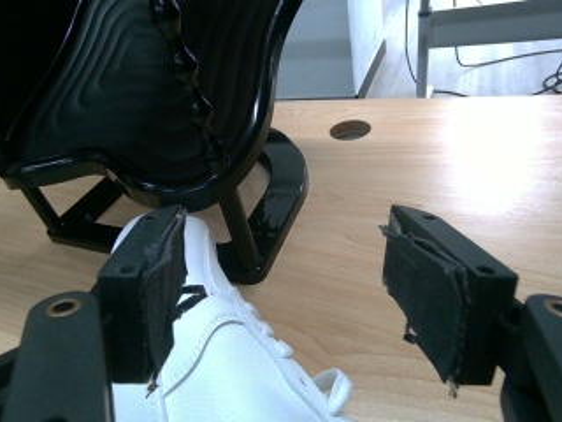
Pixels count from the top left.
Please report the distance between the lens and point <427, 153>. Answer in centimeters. 40.6 cm
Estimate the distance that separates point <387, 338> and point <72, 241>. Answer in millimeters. 326 mm
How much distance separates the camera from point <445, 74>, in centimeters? 198.6 cm
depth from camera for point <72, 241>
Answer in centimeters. 39.2 cm
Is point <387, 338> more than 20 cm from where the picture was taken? yes
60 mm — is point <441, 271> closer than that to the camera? no
